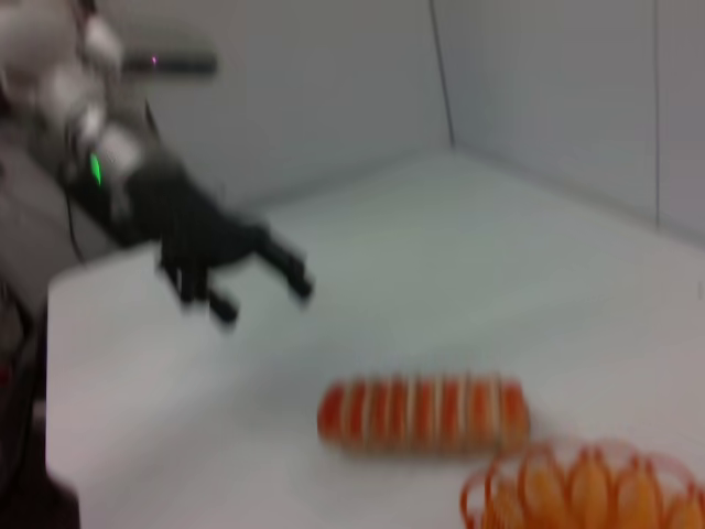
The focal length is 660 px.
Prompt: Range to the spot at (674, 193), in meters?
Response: Around 0.620 meters.

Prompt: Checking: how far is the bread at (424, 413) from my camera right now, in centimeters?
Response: Around 43.0 centimeters.

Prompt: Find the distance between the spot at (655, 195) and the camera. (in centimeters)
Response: Around 64.4 centimeters.

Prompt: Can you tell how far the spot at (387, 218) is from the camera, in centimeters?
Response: Around 78.9 centimeters.

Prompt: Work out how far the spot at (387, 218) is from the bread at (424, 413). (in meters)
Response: Around 0.390 meters.

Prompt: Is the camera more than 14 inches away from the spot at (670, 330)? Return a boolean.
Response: True

